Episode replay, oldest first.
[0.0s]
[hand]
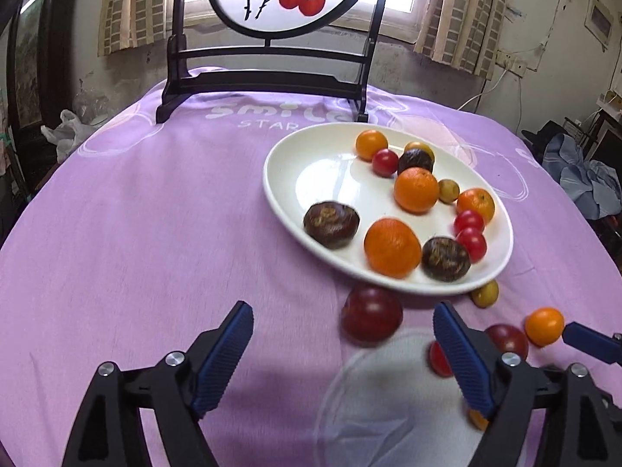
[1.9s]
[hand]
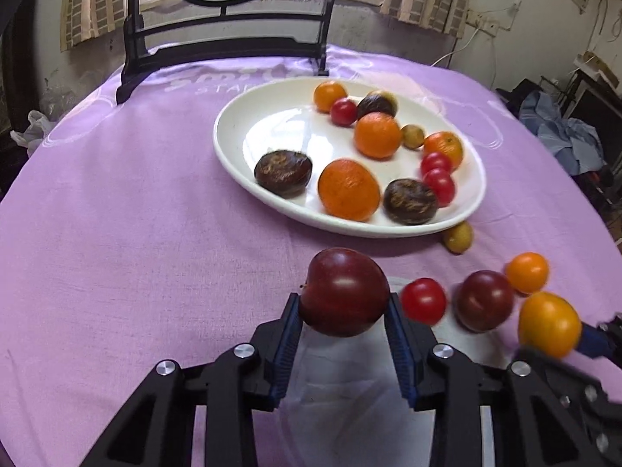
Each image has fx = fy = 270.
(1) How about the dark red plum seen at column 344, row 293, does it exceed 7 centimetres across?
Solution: no
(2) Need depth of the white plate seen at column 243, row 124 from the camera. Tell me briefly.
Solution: 23.0 centimetres from the camera.
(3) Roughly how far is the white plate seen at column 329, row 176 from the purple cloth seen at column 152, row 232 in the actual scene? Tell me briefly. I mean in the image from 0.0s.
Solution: Just about 18.6 centimetres.
